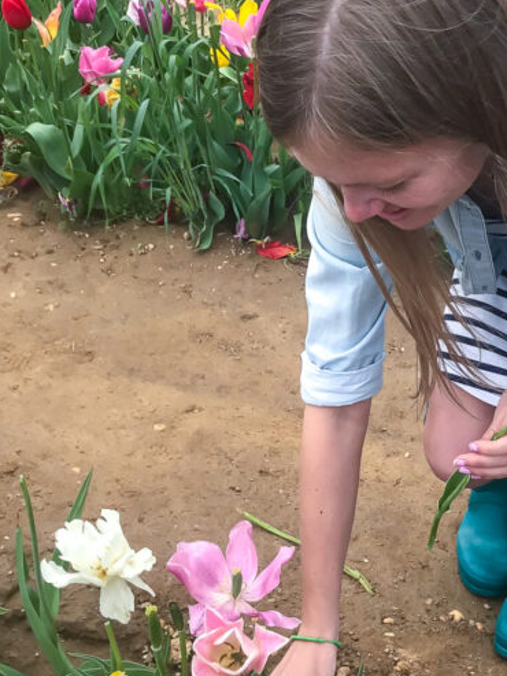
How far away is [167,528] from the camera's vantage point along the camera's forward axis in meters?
2.08

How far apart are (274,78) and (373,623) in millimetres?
1022

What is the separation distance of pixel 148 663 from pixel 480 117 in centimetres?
102

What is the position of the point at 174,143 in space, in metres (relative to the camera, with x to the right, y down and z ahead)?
(-0.18, -0.46, 2.81)

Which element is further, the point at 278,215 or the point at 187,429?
the point at 278,215

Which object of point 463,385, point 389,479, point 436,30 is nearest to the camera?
point 436,30

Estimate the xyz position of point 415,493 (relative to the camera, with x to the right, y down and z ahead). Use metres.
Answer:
(0.31, 0.29, 2.18)

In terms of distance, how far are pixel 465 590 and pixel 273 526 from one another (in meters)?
0.36

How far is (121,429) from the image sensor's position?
2311mm

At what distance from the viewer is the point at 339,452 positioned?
1.56 m

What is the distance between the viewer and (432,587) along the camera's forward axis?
1987 millimetres

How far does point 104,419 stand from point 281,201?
78 centimetres

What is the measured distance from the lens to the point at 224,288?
2736 millimetres

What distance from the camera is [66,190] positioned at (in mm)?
2867

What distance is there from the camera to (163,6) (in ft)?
9.78

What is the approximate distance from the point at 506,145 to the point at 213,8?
1.80m

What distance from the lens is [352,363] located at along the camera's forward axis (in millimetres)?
1535

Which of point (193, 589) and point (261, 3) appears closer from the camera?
point (193, 589)

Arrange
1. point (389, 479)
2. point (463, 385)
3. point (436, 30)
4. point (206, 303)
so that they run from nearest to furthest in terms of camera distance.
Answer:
1. point (436, 30)
2. point (463, 385)
3. point (389, 479)
4. point (206, 303)

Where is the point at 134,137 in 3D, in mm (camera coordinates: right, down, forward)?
(-271, -463, 2755)

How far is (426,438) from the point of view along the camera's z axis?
6.12 ft

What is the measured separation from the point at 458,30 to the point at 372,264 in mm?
379

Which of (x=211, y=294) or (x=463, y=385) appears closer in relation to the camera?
(x=463, y=385)
